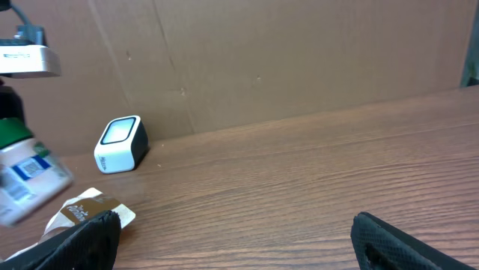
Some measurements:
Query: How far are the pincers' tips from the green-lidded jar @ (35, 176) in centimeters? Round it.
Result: 23 cm
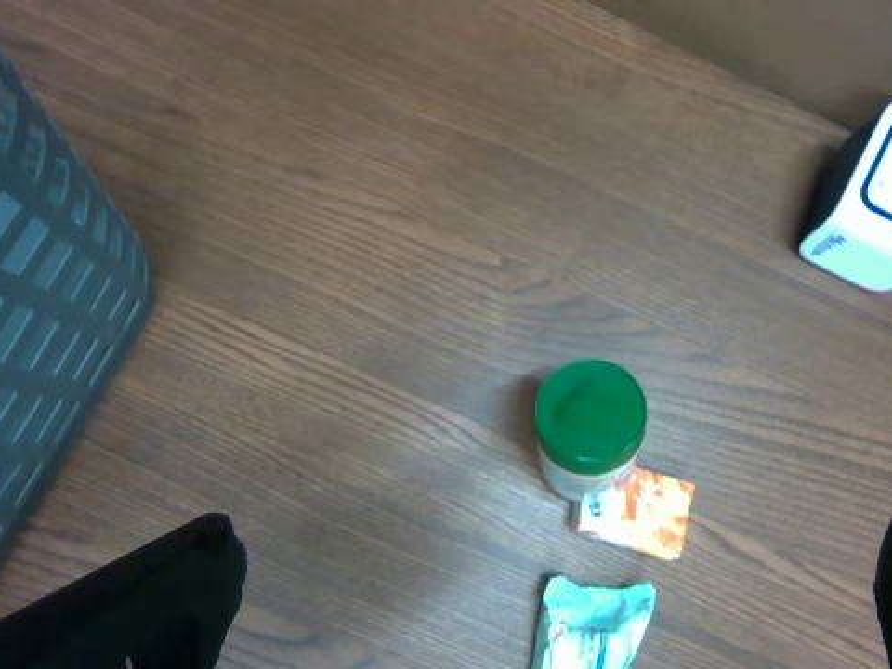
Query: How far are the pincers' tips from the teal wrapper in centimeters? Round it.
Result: 33 cm
